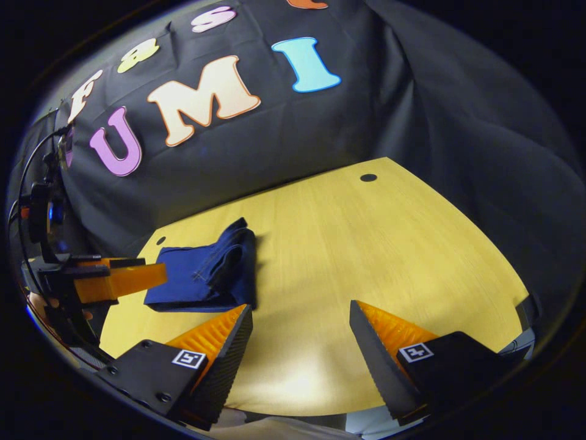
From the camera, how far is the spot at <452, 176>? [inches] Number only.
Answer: 25.6
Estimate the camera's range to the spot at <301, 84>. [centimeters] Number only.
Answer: 50.1
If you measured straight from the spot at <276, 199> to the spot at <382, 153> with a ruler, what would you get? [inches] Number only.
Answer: 18.5
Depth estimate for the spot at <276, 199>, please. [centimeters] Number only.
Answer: 67.1
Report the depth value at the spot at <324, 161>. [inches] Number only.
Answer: 27.3
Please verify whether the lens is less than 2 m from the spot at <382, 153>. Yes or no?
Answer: yes
